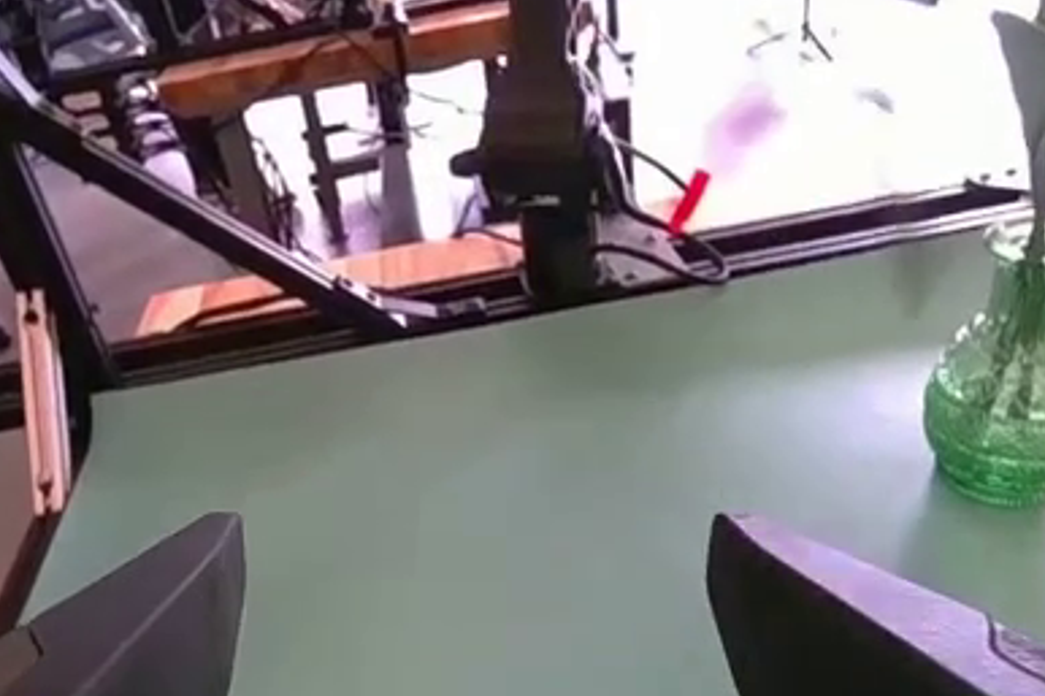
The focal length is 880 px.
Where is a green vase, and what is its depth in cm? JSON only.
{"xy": [1019, 391], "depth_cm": 39.5}
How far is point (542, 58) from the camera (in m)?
0.558
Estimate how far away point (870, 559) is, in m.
0.418
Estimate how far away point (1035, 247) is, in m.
0.364
